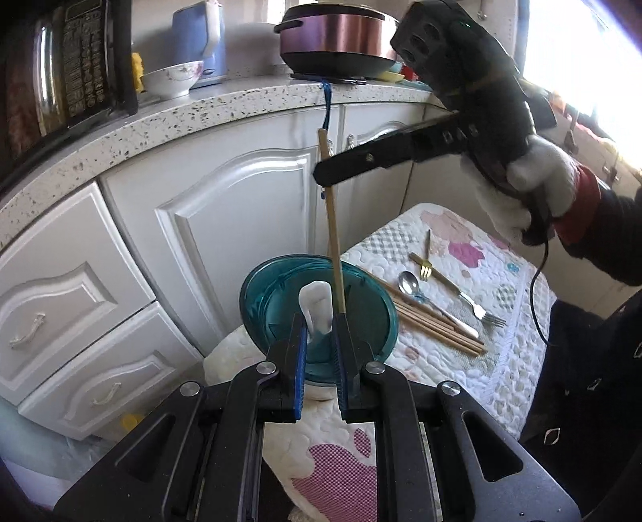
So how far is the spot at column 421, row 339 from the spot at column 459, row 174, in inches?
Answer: About 26.8 in apart.
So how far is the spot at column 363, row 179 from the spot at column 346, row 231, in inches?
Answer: About 6.7 in apart.
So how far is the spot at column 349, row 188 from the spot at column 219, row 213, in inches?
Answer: About 14.2 in apart.
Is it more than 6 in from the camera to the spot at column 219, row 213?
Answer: yep
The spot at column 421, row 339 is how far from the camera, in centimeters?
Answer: That's 30.6 cm.
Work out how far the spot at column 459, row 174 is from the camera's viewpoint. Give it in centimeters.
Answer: Looks like 71.9 cm.
